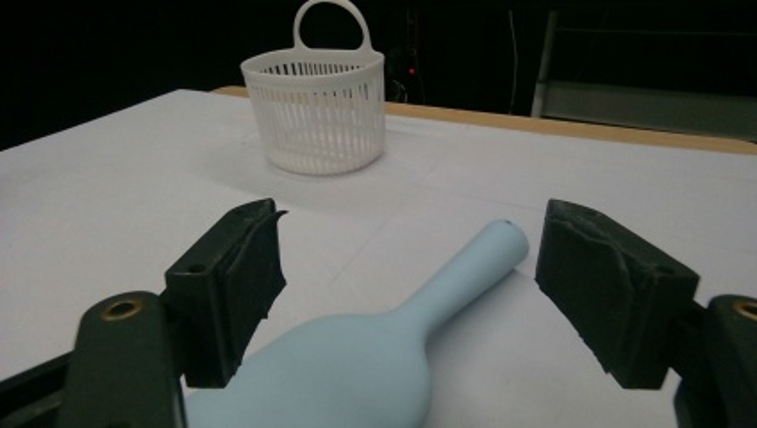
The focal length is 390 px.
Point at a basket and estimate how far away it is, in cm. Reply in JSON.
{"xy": [315, 107], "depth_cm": 31.5}
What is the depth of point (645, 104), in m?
1.37
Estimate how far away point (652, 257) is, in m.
0.07
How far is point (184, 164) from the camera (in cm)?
40.4
